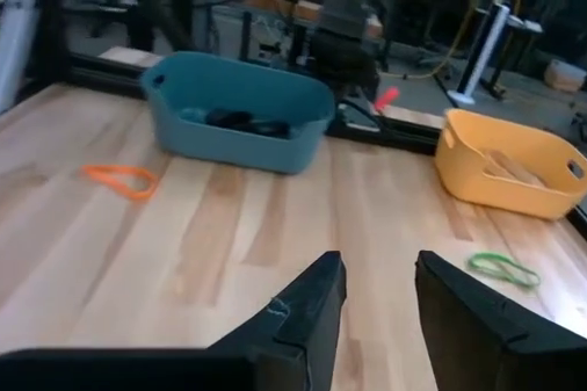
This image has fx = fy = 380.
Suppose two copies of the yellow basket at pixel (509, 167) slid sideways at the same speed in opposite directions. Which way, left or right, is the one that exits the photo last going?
left
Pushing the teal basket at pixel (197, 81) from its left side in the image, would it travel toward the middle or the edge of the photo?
the middle
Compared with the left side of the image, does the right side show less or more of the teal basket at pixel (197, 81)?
less
